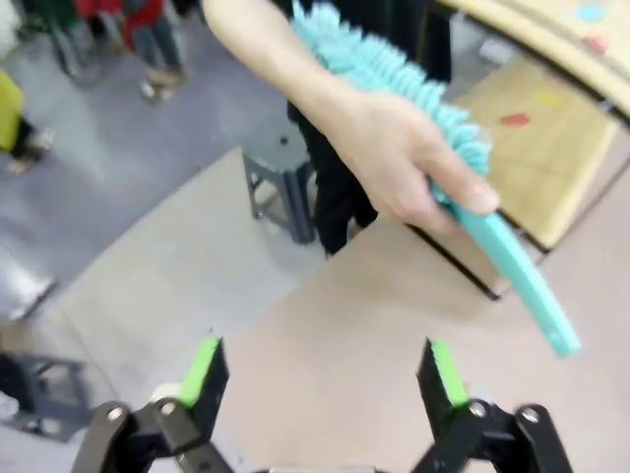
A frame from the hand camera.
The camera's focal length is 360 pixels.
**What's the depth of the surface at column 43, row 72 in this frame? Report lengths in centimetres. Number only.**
270.7

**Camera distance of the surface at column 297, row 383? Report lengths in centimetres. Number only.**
42.8

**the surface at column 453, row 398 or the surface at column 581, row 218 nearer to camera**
surface at column 453, row 398

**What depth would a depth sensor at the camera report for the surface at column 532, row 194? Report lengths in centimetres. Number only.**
34.0

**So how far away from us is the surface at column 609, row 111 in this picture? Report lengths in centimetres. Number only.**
17.2

